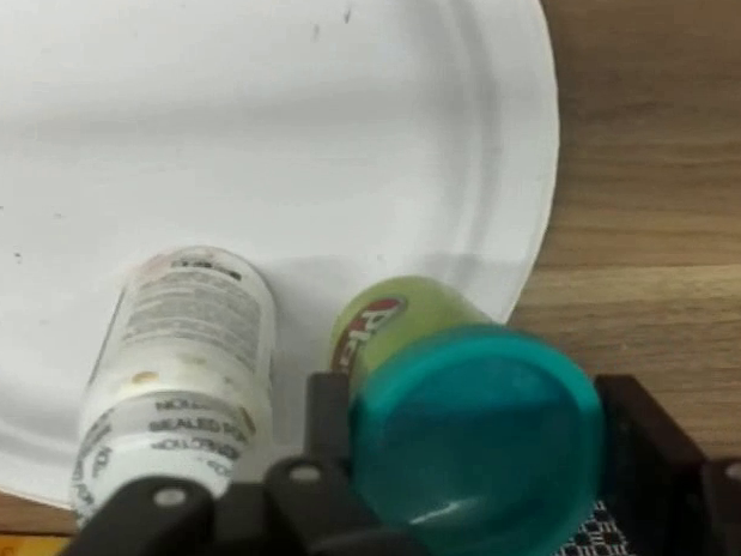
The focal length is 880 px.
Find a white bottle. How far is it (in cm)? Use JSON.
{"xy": [180, 390], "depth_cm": 18.6}
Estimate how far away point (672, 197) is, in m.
0.249
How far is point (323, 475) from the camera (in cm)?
12.4
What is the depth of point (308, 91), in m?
0.229
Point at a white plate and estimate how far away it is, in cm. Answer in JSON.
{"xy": [19, 76], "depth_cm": 22.5}
